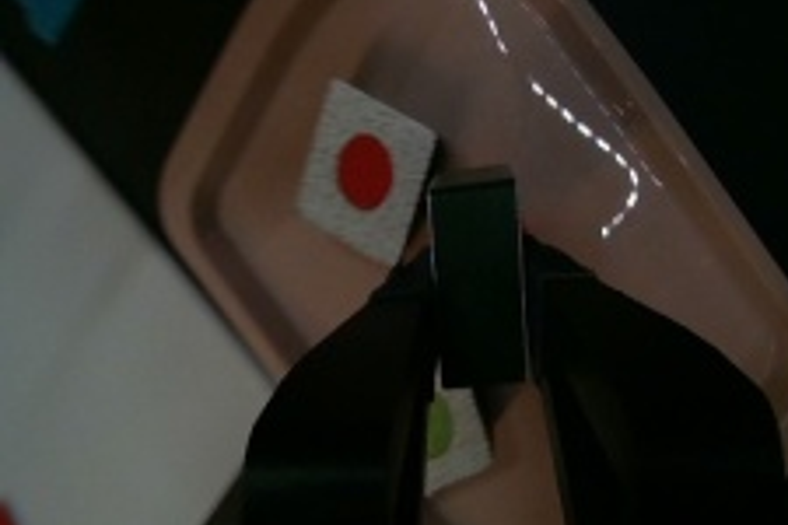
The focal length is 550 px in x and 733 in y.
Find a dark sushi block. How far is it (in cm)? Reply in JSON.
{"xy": [478, 316], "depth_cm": 11.2}
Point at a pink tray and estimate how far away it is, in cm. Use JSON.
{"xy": [667, 183], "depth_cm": 19.1}
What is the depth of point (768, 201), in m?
0.191
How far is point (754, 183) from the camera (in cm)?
19.0
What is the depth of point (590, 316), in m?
0.099
